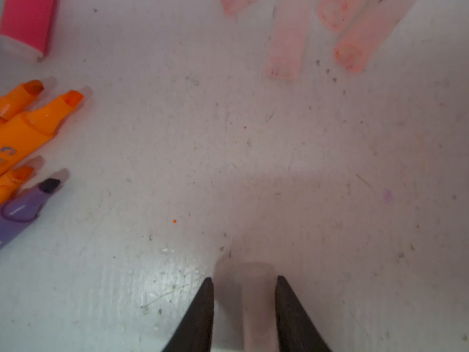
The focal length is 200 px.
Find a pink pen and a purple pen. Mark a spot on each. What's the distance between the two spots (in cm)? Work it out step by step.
Pink pen: at (382, 15), depth ≈ 9.3 cm
Purple pen: at (13, 216), depth ≈ 9.7 cm
Offset in the image plane ≈ 20.1 cm
Depth offset = 9.7 - 9.3 = 0.4 cm
Distance = √(offset in the image plane² + depth offset²) = √(20.1² + 0.4²) = 20.1 cm
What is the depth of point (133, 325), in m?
0.104
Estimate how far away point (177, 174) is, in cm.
10.2
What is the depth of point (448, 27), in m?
0.092
